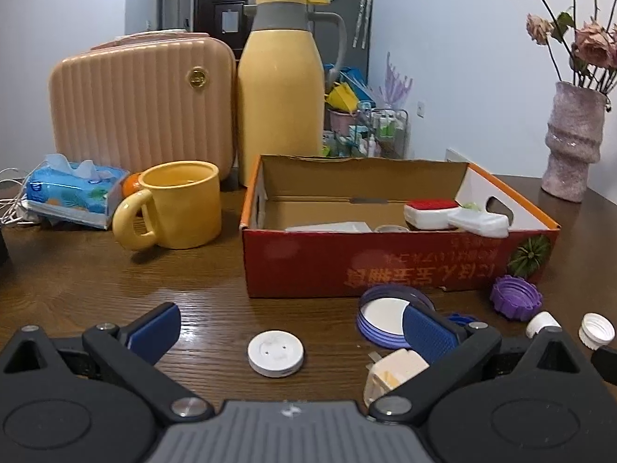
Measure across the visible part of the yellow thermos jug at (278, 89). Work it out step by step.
Physical size ~ 13.2 cm
Edges: (237, 85), (324, 95)
Size in the image = sqrt((324 - 237)**2 + (95 - 85)**2) = 88 px
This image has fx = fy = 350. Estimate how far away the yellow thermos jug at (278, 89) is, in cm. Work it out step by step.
Depth = focal length * physical size / size in the image = 350 * 13.2 / 88 = 52.5 cm
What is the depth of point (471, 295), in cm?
30.9
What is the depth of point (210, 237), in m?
0.396
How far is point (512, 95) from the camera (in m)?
1.022
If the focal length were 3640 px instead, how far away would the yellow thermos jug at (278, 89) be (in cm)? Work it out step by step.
Depth = focal length * physical size / size in the image = 3640 * 13.2 / 88 = 546.0 cm
